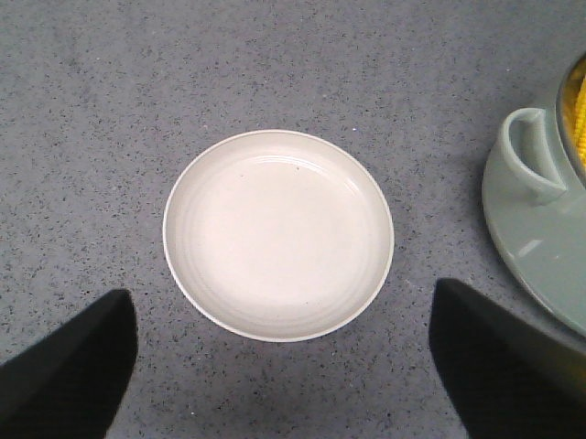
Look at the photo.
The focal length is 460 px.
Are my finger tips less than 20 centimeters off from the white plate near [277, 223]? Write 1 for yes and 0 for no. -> 0
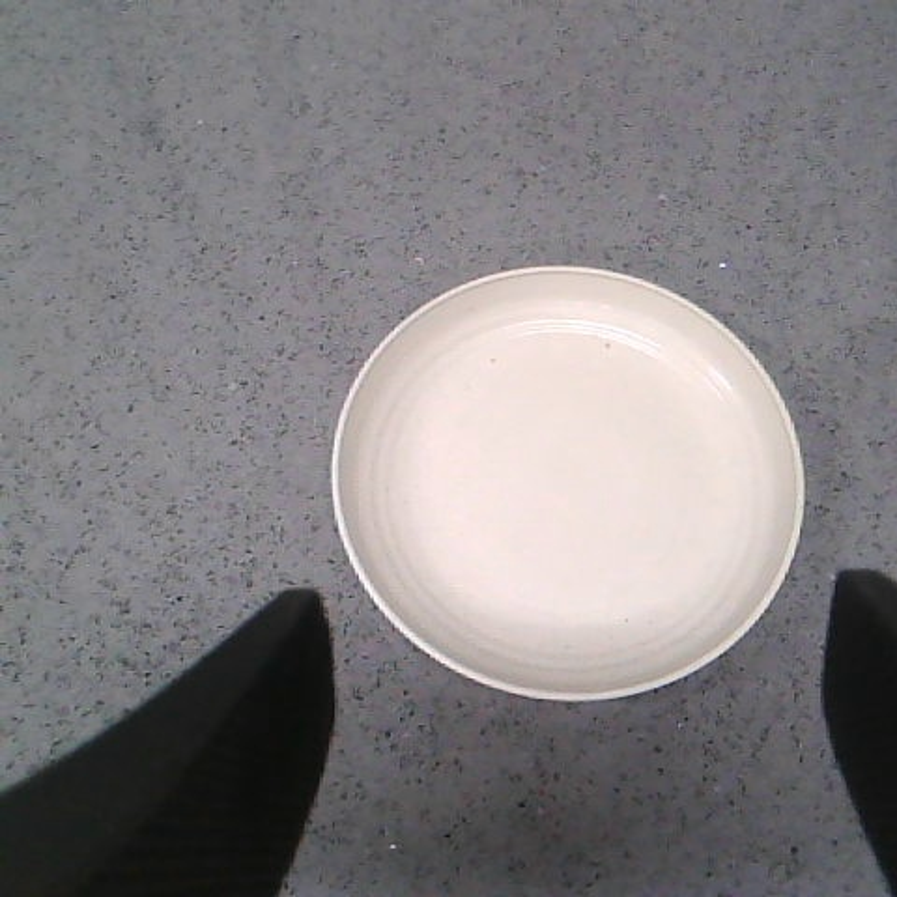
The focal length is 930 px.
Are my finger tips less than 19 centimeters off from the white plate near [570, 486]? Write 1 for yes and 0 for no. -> 0
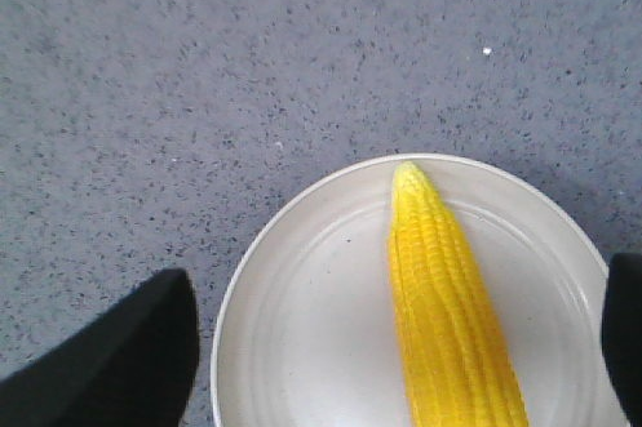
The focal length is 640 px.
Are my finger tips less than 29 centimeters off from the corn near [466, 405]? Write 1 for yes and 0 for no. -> 1
